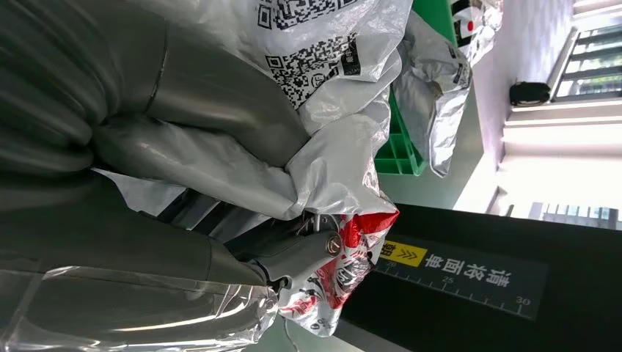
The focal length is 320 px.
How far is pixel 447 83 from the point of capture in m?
0.381

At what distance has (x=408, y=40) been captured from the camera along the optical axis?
0.406m

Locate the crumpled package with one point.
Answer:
(337, 158)

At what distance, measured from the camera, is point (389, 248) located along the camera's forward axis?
0.288 metres
